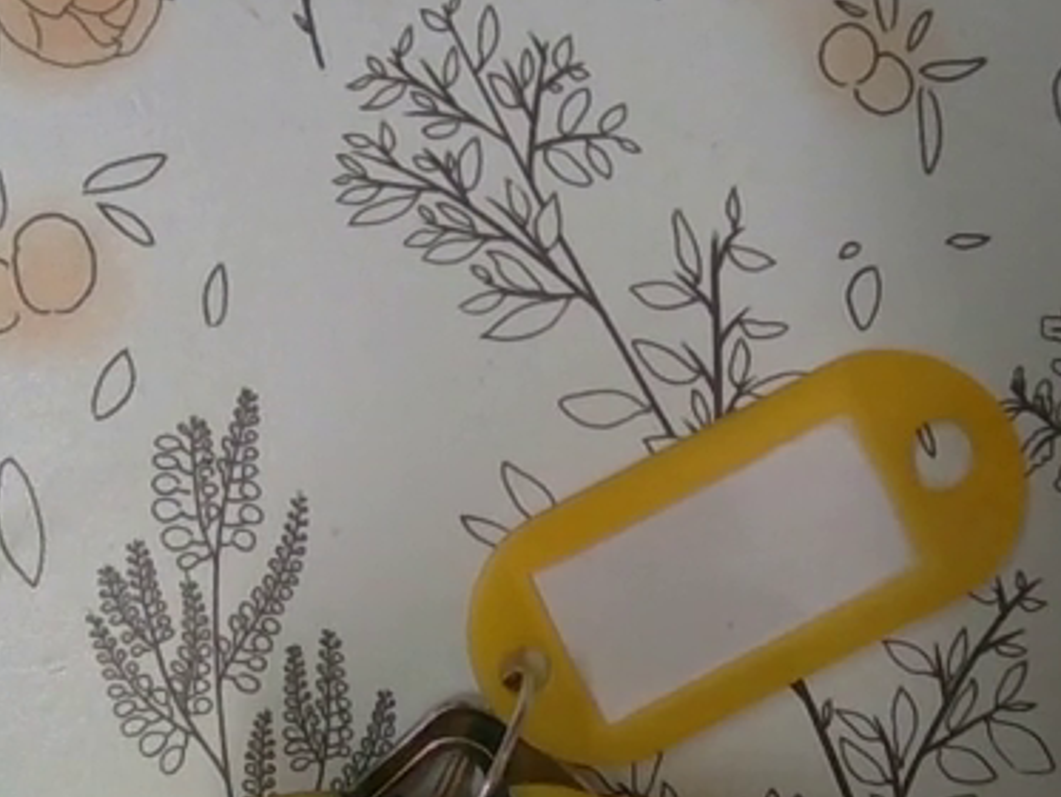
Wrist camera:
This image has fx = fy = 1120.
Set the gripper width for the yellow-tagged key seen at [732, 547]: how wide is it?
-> 2.3 centimeters
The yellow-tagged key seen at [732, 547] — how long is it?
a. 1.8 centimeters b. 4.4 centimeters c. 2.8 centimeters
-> b.
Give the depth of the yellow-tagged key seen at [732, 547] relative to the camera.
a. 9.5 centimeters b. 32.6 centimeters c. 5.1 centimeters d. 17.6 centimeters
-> a.
